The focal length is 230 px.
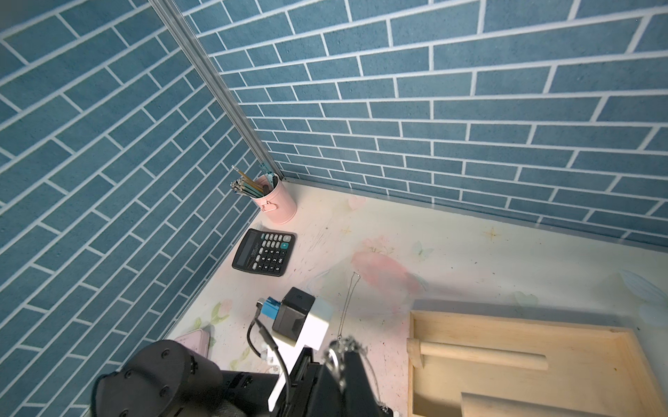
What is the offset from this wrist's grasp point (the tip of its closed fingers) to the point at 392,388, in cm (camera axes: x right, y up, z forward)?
(9.6, -23.0, 31.4)

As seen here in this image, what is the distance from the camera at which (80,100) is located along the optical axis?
0.45 m

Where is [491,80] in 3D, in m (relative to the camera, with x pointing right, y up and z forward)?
(0.232, 0.190, 0.352)

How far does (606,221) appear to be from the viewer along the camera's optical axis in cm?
43.1

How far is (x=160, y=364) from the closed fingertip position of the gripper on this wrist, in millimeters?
168

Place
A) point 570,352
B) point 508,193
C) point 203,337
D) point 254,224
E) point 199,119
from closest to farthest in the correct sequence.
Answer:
point 570,352 < point 508,193 < point 203,337 < point 199,119 < point 254,224

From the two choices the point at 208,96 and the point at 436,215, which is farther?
the point at 208,96

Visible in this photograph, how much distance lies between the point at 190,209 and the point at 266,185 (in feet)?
0.78

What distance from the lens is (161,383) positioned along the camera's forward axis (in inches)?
6.70

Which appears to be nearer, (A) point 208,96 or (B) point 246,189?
(B) point 246,189

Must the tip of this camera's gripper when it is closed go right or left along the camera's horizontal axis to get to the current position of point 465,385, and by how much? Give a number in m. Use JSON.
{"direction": "right", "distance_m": 0.208}

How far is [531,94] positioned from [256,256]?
2.115 ft

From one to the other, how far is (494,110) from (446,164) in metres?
0.14

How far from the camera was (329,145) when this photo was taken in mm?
636

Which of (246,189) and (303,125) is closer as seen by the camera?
(246,189)

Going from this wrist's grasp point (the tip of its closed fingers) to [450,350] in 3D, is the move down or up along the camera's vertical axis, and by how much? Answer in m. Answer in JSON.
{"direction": "down", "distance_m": 0.105}

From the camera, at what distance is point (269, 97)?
603 mm

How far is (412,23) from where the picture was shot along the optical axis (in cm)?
34.4

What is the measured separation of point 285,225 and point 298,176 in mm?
201

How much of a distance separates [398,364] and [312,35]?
581mm

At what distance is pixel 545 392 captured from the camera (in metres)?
0.35

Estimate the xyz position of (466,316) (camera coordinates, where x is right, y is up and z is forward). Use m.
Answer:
(0.223, -0.161, 0.404)

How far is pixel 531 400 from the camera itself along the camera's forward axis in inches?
13.73

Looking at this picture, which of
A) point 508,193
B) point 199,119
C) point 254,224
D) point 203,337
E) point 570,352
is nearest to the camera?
point 570,352

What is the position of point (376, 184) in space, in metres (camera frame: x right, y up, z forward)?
(0.112, 0.083, 0.668)

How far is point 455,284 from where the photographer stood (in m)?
0.47

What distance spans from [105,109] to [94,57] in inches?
3.35
